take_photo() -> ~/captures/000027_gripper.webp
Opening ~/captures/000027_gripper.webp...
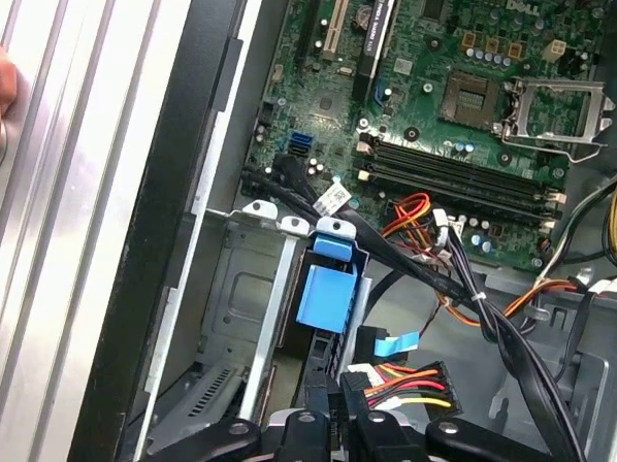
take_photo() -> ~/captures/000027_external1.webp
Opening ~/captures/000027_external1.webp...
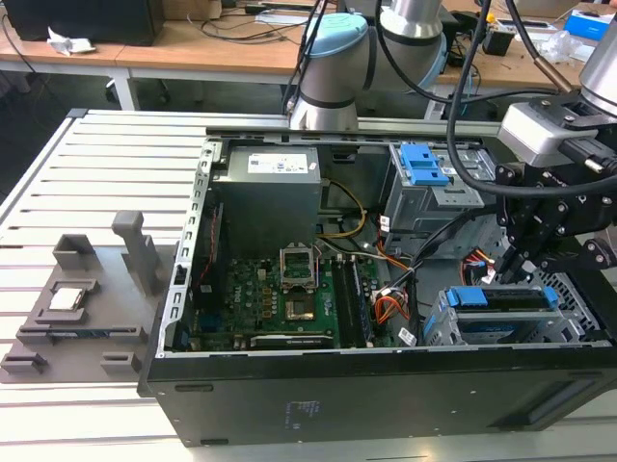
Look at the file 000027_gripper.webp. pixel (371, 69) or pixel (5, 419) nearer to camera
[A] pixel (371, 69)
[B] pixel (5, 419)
A
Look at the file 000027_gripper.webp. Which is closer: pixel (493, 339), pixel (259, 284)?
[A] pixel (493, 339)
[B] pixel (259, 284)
A
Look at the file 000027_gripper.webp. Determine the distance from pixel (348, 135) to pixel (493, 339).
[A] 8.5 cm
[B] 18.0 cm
B
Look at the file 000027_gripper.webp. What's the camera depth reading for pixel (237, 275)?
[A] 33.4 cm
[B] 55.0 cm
A
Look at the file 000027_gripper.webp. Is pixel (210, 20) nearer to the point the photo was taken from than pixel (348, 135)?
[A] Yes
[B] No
A
